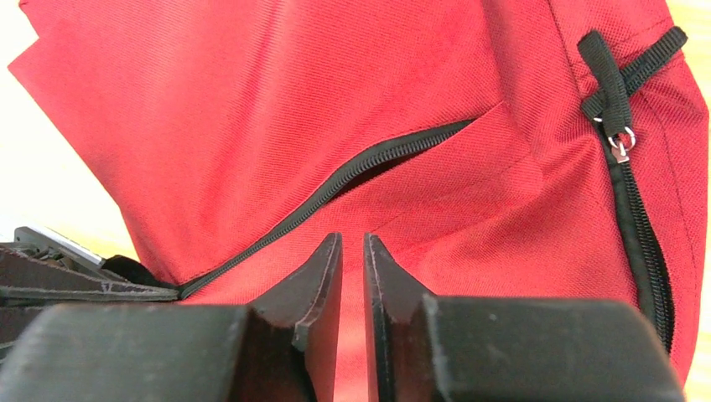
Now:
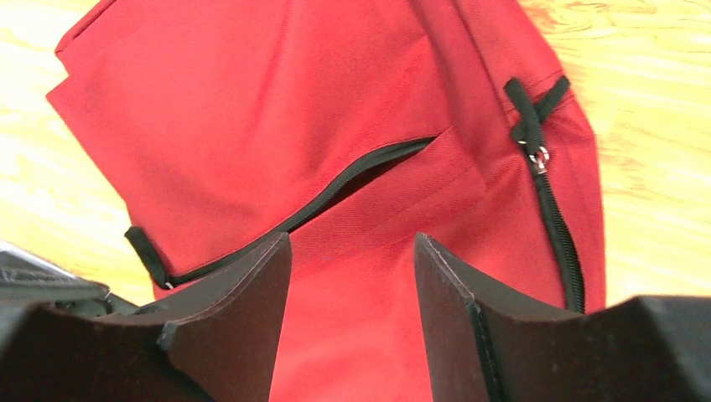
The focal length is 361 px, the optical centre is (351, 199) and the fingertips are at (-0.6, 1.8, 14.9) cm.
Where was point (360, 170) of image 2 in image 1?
[372, 163]
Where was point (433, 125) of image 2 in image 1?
[477, 101]
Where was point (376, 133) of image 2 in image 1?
[397, 113]
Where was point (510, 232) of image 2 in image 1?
[571, 235]
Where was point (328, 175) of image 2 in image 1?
[324, 172]
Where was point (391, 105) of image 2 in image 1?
[418, 78]
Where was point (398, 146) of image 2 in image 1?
[423, 135]
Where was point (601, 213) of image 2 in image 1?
[705, 219]
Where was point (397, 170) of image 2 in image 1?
[420, 159]
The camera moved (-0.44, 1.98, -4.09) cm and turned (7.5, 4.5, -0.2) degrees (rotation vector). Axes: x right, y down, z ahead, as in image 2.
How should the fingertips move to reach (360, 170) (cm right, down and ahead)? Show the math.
Same point in image 1: (372, 163)
Lens distortion: small
Corrected for the turn = (372, 163) rotated by (-7.5, -4.5, 0.2) degrees = (344, 210)
Shift in y = 210 - 170 = 40 px
Pixels from centre = 210 - 199 = 11 px
Depth = (focal length * move down - pixels from centre * move ahead) / shift = (361 * 1.98 - 11 * (-4.09)) / 40 = (714.78 - (-44.99)) / 40 = 759.77 / 40 = 19.0 cm
Right of the camera = (x - centre x) * depth / focal length = (360 - 351) * 19.0 / 361 = 0.5 cm
Down from the camera = (y - centre y) * depth / focal length = (170 - 199) * 19.0 / 361 = -1.5 cm
Offset = (right, down, depth) - fingertips = (0.5, -1.5, 19.0) - (-0.6, 1.8, 14.9) = (1.1, -3.3, 4.1) cm
Is that point where the fingertips would close? no
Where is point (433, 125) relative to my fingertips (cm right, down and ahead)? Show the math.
Same point in image 1: (477, 101)
Lens distortion: small
Corrected for the turn = (477, 101) rotated by (-7.5, -4.5, 0.2) degrees = (443, 152)
Shift in y = 152 - 125 = 27 px
Pixels from centre = 152 - 199 = -47 px
Depth = (focal length * move down - pixels from centre * move ahead) / shift = (361 * 1.98 - (-47) * (-4.09)) / 27 = (714.78 - 192.23) / 27 = 522.55 / 27 = 19.4 cm
Right of the camera = (x - centre x) * depth / focal length = (433 - 351) * 19.4 / 361 = 4.4 cm
Down from the camera = (y - centre y) * depth / focal length = (125 - 199) * 19.4 / 361 = -4.0 cm
Offset = (right, down, depth) - fingertips = (4.4, -4.0, 19.4) - (-0.6, 1.8, 14.9) = (5.0, -5.8, 4.5) cm
Is that point where the fingertips would close? no
